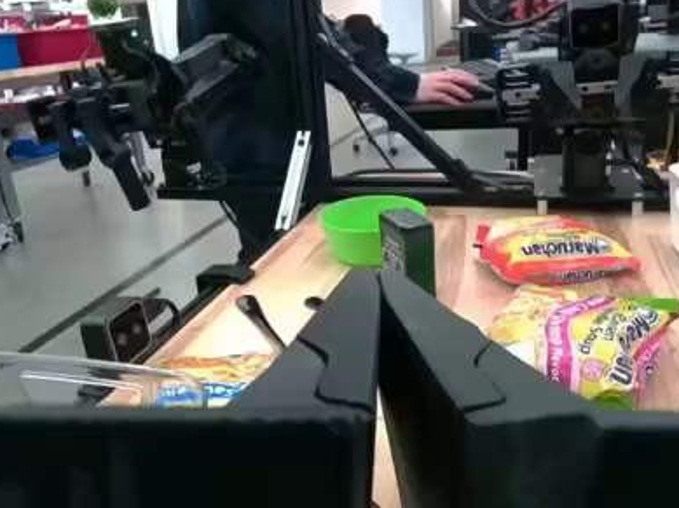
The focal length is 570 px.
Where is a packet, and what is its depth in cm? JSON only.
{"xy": [540, 248], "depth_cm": 53.3}
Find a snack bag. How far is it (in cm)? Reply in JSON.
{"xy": [587, 339], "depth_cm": 36.5}
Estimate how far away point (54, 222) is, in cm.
358.0
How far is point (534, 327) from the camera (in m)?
0.390
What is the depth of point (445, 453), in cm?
6.4
